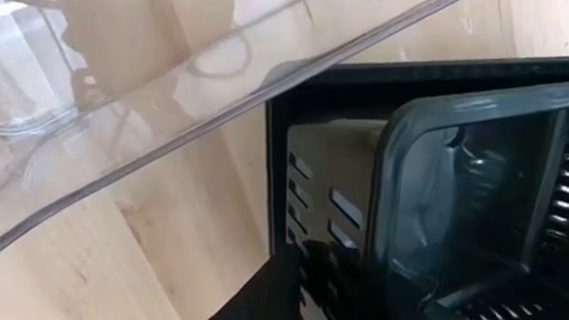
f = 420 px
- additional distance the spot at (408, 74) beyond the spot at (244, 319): 74 mm
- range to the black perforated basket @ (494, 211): 207 mm
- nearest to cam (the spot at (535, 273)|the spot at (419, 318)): the spot at (419, 318)
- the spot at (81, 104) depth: 168 mm
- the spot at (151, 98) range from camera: 173 mm
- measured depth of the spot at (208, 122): 180 mm
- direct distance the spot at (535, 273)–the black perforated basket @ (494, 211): 45 mm
